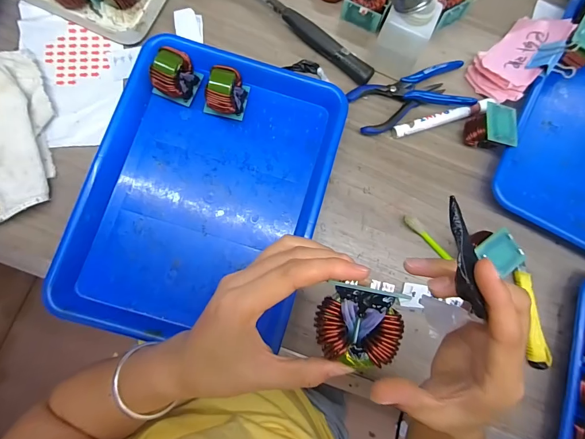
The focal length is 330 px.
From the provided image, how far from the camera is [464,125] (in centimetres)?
40.5

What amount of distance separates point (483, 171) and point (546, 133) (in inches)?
4.03

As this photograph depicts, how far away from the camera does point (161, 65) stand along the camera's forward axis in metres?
0.359

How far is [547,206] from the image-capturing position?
397 millimetres

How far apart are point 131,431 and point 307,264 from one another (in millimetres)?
268

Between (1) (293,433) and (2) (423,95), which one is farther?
(2) (423,95)

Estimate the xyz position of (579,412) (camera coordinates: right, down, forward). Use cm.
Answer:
(30.8, 20.7, 34.2)

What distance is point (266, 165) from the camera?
394 mm

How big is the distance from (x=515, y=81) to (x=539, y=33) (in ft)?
0.287

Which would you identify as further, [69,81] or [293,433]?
[69,81]

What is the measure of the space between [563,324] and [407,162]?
0.268 meters

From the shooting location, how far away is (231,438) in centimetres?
28.1

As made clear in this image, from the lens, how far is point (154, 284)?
37.1 centimetres

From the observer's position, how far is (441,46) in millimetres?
435

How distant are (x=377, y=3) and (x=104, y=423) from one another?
0.536 metres

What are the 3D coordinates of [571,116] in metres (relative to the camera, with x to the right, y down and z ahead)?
(0.372, -0.137, 0.426)

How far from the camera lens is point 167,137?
396mm

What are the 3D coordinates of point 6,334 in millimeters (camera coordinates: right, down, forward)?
(-901, 363, 1063)

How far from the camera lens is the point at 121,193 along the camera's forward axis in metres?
0.382

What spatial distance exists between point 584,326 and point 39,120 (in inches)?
25.87

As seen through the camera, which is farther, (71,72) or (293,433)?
(71,72)
